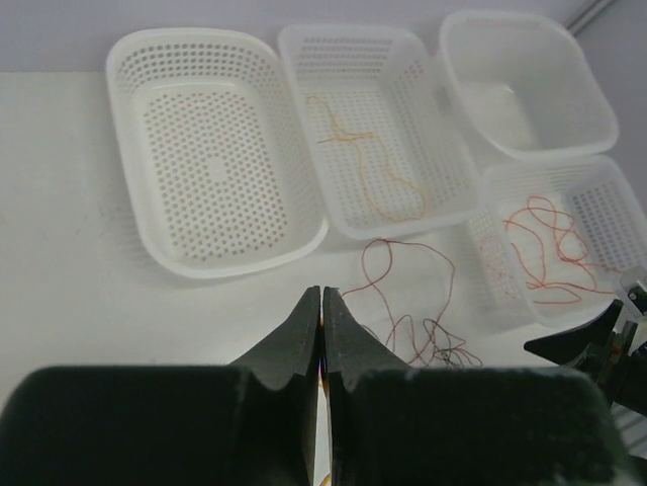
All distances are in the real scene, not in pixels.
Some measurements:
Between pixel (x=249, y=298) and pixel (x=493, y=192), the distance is 18.4 inches.
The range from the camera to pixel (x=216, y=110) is 24.6 inches.
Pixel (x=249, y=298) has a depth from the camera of 22.0 inches.
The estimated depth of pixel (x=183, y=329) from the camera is 20.5 inches.
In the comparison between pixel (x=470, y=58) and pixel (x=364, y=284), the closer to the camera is pixel (x=364, y=284).
